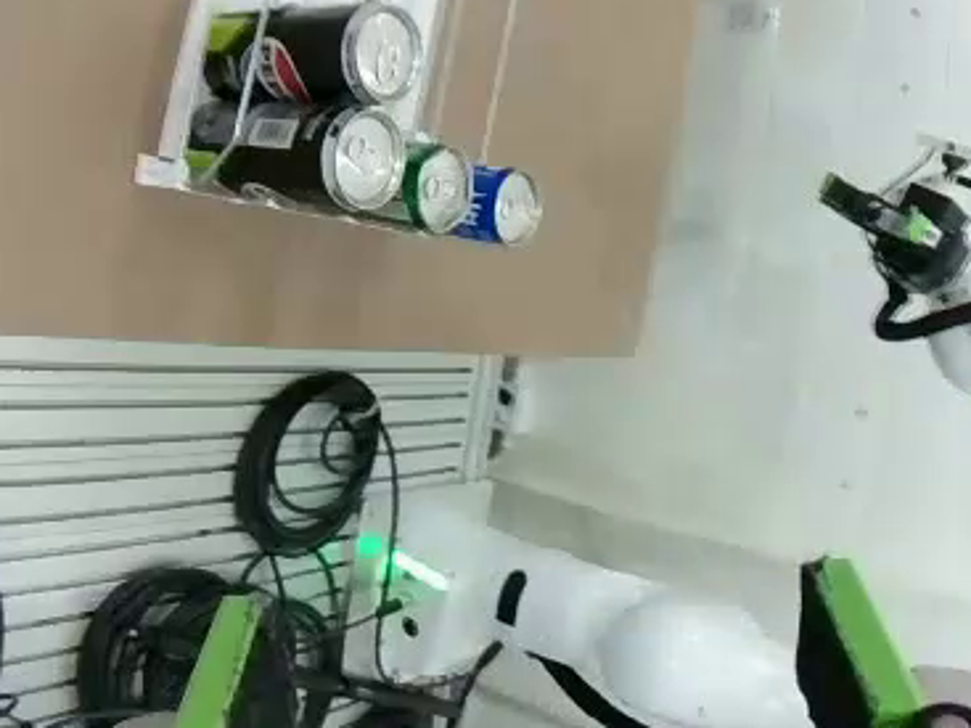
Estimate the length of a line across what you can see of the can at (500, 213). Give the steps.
Physical size ≈ 5.0 cm
Edge pixels: (491, 243), (514, 170)
Size in the image = √((514 − 491)² + (243 − 170)²) = 77 px
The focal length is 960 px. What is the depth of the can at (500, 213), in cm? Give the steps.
Depth = focal length × physical size ÷ size in the image = 960 × 5.0 ÷ 77 = 62.3 cm
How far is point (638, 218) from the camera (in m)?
1.087
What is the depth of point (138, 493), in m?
0.732
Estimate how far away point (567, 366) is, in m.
2.305
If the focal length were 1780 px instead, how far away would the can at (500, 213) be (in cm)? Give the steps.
Depth = focal length × physical size ÷ size in the image = 1780 × 5.0 ÷ 77 = 115.6 cm
